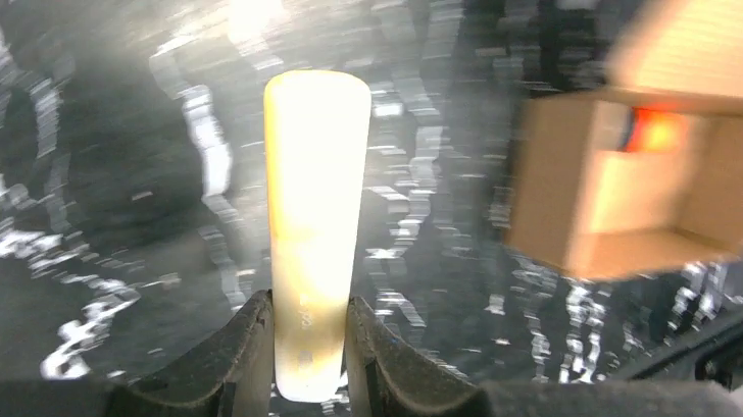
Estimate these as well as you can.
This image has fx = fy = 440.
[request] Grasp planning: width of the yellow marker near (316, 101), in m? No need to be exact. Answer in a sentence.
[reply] The physical width of the yellow marker near (316, 101) comes out to 0.02 metres.
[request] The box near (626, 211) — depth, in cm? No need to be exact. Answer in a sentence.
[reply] Along the camera's viewing axis, the box near (626, 211) is 33 centimetres out.
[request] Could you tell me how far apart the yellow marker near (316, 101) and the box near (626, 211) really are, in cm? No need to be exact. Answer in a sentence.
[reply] The direct distance between the yellow marker near (316, 101) and the box near (626, 211) works out to 33 centimetres.
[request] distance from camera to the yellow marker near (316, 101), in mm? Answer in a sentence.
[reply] Along the camera's viewing axis, the yellow marker near (316, 101) is 94 millimetres out.
